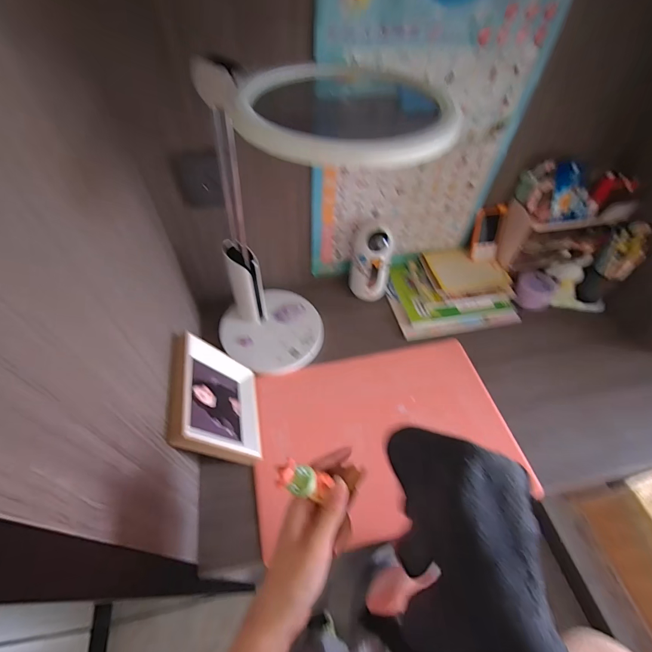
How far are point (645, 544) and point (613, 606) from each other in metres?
0.275

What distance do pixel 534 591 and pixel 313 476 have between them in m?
0.170

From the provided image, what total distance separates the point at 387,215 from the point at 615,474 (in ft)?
2.736

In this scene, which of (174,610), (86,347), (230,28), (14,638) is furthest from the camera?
(174,610)

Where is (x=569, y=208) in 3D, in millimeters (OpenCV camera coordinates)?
(507, -244, 706)

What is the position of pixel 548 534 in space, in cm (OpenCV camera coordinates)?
(71.5, 66.9, 109.1)

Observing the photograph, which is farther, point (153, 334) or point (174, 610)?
point (174, 610)

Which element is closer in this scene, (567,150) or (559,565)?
(567,150)

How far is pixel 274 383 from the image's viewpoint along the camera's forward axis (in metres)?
0.665

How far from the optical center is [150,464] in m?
0.390

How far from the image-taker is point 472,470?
270mm

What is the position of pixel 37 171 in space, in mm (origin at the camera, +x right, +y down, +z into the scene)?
(-228, -122, 268)

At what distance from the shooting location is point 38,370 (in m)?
0.233

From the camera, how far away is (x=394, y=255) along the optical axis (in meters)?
0.816

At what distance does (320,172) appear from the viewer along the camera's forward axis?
2.043ft

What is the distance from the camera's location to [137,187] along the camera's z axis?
1.634 feet

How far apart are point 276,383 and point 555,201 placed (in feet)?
2.197

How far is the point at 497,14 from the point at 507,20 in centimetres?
2.3

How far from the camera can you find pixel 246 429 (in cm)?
58.8

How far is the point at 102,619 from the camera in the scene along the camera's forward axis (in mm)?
958

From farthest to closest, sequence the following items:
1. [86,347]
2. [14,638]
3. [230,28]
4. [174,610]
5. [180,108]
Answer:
[174,610] > [14,638] > [180,108] > [230,28] > [86,347]

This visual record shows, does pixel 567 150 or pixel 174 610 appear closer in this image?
pixel 567 150

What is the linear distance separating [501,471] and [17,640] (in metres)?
0.969
